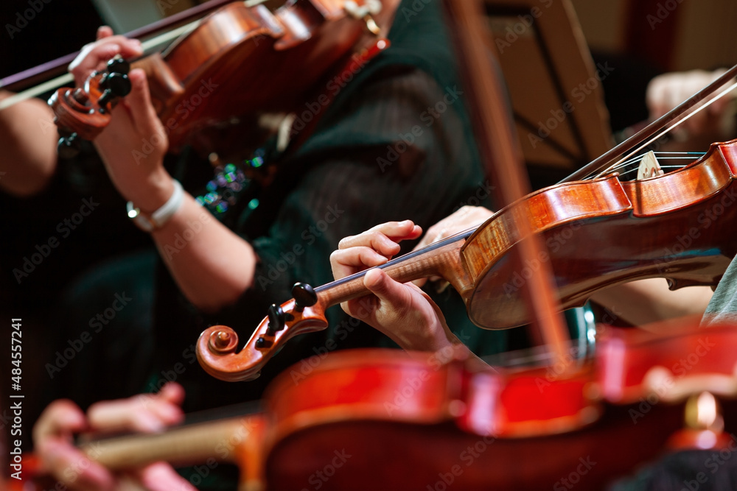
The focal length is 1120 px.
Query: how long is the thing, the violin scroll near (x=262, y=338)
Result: 10.5 cm
